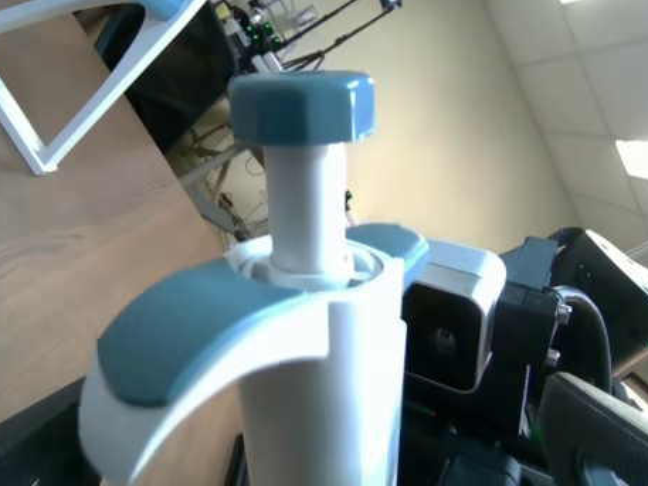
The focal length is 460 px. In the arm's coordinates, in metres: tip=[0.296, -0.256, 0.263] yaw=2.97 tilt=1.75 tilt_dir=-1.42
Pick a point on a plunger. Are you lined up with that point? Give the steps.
Plunger: pixel (299, 108)
Spot straight below the gripper: left of the picture
Error right in the picture ≈ -0.049 m (as if seen from straight overhead; perspective puts the point's pixel right of the landing spot)
Error up in the picture ≈ -0.030 m
Picture right, in the arm's axes = (cos(yaw), sin(yaw)) = (cos(2.97), sin(2.97)) = (-0.985, 0.171)
Picture up, in the arm's axes = (-sin(yaw), cos(yaw)) = (-0.171, -0.985)
Move = error right * picture right + error up * picture up = -0.049 * (-0.985, 0.171) + (-0.030) * (-0.171, -0.985) = (0.053, 0.021) m
New position = tip + move = (0.296, -0.256) + (0.053, 0.021) = (0.349, -0.235) m
Distance to move = sqrt(0.053^2 + 0.021^2) = 0.057 m
Lined up (within 0.02 m)? 0.057 >= 0.02, so no
